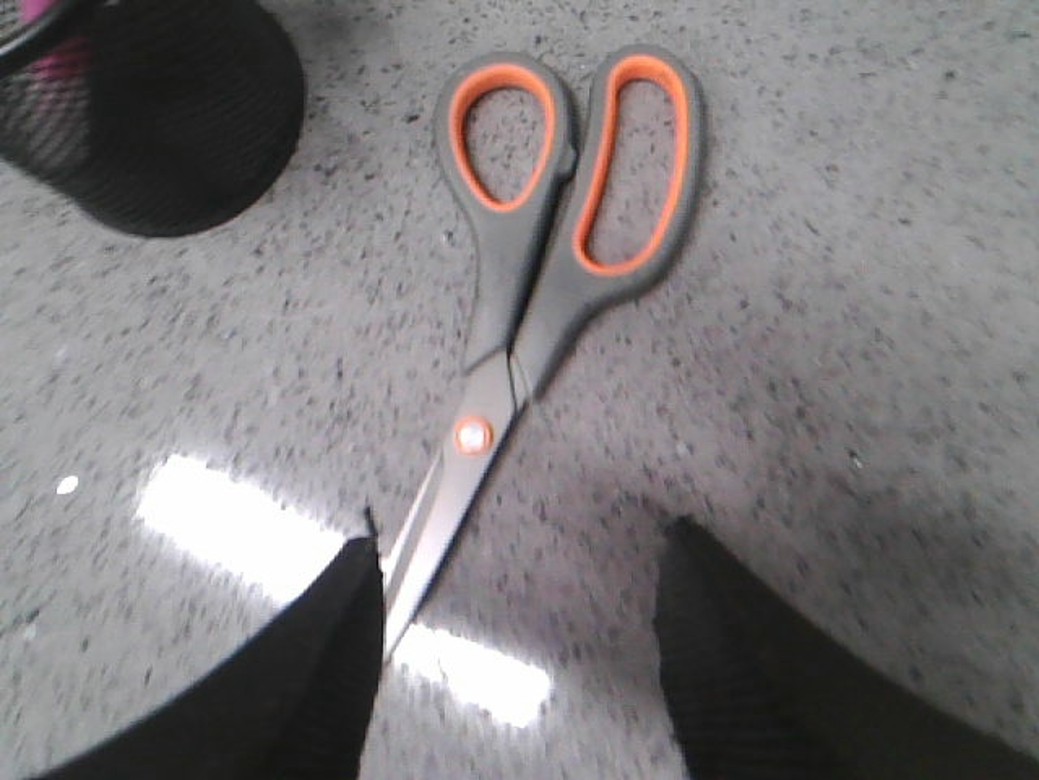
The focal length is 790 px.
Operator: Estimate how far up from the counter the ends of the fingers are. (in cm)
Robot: 9
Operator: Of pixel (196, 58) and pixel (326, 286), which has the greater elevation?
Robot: pixel (196, 58)
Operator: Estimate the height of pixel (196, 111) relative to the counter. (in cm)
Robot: 3
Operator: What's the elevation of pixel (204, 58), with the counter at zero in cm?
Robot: 4
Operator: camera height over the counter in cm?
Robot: 22
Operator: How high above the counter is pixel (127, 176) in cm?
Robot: 3
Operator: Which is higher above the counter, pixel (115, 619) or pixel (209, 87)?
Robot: pixel (209, 87)
